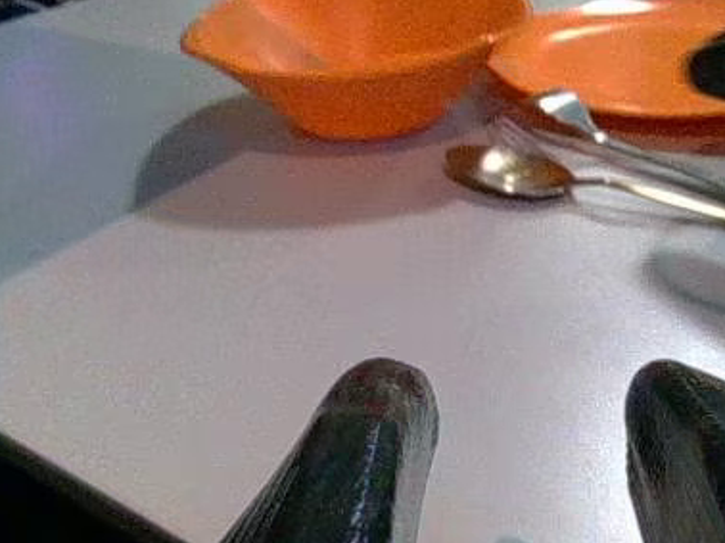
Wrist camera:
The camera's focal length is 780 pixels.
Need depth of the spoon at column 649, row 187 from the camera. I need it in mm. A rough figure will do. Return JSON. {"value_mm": 351}
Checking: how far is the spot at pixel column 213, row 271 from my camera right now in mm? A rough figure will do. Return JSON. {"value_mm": 339}
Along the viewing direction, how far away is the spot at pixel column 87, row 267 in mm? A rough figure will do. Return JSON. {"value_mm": 352}
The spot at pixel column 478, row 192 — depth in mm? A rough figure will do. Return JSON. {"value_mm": 368}
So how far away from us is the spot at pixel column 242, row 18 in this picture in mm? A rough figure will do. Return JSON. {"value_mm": 471}
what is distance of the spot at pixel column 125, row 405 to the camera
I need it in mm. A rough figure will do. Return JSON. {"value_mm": 271}
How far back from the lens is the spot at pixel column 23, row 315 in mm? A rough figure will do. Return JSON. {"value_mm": 326}
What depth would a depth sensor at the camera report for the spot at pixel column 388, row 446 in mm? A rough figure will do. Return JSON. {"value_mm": 73}
